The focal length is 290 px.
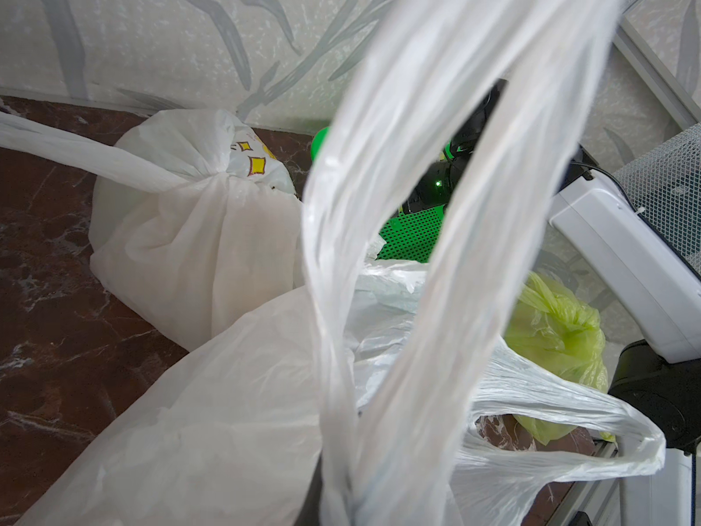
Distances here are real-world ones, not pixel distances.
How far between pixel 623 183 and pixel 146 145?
71.2 cm

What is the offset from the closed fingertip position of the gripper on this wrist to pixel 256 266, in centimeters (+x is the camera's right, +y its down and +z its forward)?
(-8.8, -4.7, 18.2)

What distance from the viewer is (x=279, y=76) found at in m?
0.465

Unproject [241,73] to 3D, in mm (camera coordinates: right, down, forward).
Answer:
(-162, -264, 439)

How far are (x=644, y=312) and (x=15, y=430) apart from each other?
1.846 feet

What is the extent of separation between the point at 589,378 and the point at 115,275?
60.6 cm

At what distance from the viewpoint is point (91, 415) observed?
26.6 centimetres

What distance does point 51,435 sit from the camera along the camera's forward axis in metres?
0.250

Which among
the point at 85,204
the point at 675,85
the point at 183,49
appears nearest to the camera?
the point at 85,204

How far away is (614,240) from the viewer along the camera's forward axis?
0.918 feet

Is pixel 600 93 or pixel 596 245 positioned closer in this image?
pixel 596 245

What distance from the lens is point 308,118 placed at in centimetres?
55.9

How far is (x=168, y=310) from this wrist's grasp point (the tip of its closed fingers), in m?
0.233

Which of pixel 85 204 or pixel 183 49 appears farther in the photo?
pixel 183 49

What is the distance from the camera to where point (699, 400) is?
0.256 metres

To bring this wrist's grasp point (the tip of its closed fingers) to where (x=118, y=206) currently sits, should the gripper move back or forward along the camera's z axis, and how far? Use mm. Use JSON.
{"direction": "forward", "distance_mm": 164}

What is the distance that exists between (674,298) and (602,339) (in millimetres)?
217

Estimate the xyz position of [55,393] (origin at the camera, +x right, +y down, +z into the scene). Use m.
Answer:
(-0.259, 0.107, 0.261)

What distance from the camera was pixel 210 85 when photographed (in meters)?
0.438

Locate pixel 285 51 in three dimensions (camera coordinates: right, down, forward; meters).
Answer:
(-0.096, -0.292, 0.434)

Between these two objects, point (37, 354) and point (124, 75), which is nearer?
point (37, 354)

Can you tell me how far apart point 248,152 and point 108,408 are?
26.2cm

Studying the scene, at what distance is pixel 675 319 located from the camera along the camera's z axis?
266 millimetres

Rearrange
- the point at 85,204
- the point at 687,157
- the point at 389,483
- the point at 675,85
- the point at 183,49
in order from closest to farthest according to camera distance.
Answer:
the point at 389,483, the point at 85,204, the point at 183,49, the point at 687,157, the point at 675,85

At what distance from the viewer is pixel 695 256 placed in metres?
0.463

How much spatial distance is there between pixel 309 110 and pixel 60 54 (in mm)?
330

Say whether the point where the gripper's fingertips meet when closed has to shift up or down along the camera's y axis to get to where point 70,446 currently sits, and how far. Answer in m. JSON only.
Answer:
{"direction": "down", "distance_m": 0.096}
